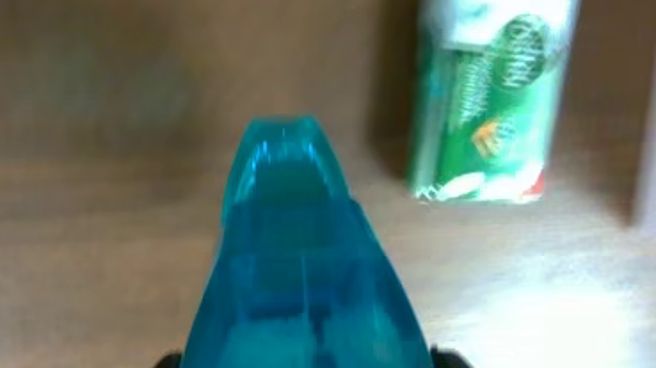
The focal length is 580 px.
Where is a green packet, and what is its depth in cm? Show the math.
Position in the image: (496, 16)
Opposite edges: (419, 81), (556, 98)
Span in pixels = √((556 − 419)² + (98 − 81)²) = 138 px
Physical span ≈ 5.6 cm
Depth = focal length × physical span / span in pixels = 580 × 5.6 / 138 = 23.5 cm
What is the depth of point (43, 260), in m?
0.228
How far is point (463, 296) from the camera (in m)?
0.278
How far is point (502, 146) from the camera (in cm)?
23.3
